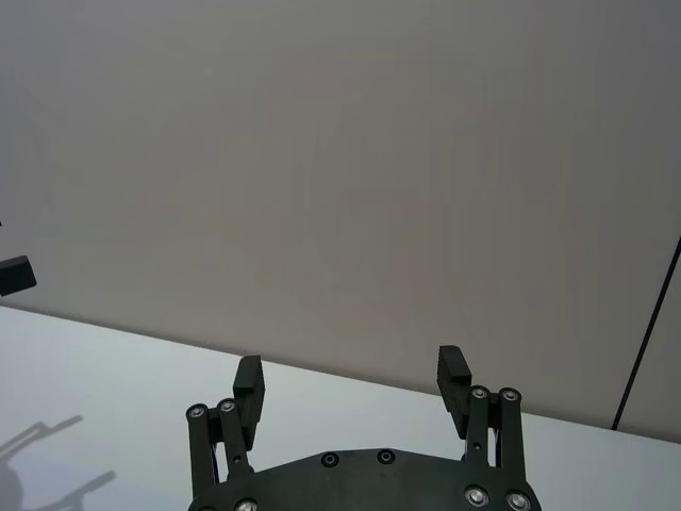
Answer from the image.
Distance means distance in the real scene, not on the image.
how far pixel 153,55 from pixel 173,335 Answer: ~32.5 centimetres
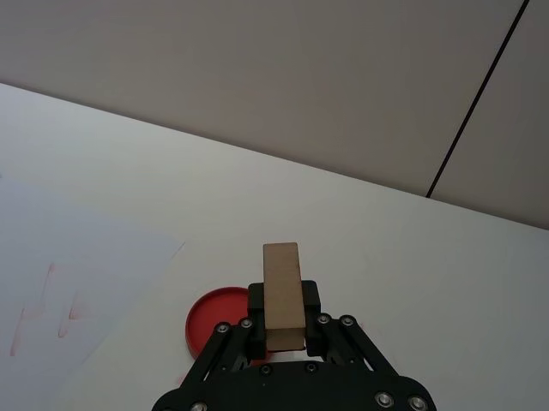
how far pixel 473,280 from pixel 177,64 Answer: ~41.1 centimetres
